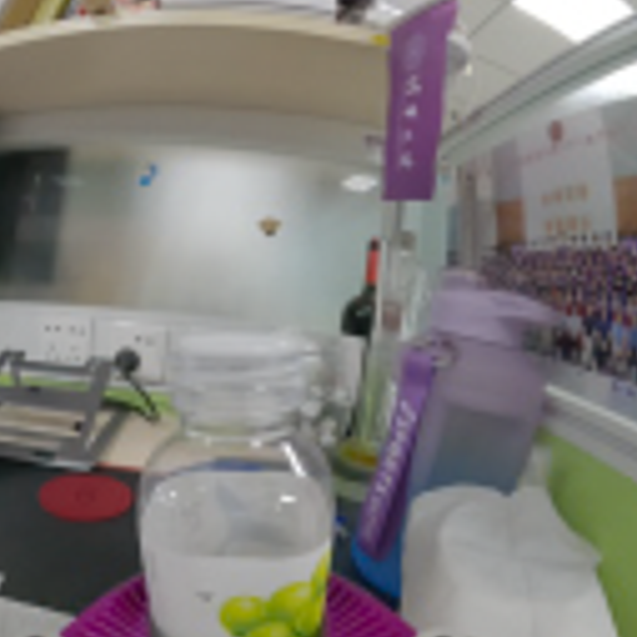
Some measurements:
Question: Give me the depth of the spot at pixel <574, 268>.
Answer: 10.2in

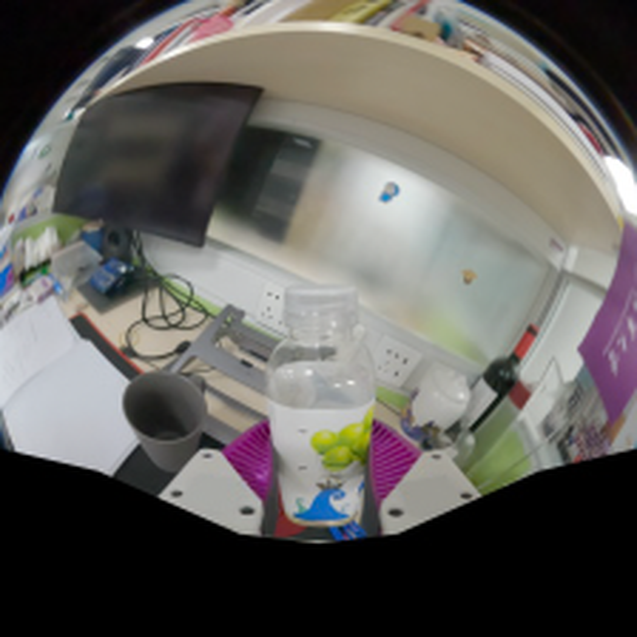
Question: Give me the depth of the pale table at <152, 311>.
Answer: 16.9in

